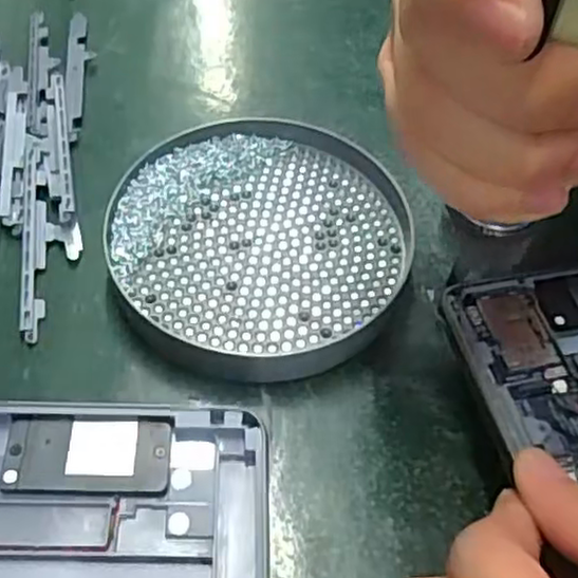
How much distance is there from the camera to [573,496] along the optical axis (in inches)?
7.61

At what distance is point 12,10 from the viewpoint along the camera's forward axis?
1.219 ft

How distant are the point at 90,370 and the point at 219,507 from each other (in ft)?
0.317

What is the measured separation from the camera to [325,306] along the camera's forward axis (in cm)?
26.8

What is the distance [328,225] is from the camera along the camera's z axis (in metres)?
0.290

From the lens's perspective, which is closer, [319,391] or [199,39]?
[319,391]

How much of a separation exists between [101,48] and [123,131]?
0.193 feet

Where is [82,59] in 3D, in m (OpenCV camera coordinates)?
(-0.101, -0.113, 0.348)

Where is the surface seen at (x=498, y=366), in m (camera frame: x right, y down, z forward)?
(0.066, 0.024, 0.237)

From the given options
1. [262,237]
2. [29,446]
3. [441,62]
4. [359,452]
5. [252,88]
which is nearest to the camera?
[441,62]

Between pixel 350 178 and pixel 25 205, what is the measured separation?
5.28 inches

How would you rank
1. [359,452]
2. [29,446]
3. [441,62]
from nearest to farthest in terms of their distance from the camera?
[441,62], [29,446], [359,452]

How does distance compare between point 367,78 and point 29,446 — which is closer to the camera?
point 29,446

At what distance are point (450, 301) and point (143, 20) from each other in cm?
23.1

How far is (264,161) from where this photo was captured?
0.307 meters

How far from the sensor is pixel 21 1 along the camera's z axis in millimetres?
377

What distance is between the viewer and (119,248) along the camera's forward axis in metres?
0.272

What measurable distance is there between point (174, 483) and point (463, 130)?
108 millimetres

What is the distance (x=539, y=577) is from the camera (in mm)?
161

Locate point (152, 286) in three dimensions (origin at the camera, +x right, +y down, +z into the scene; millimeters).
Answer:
(-51, -1, 268)

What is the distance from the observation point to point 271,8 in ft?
1.262

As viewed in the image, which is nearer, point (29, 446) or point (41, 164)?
point (29, 446)
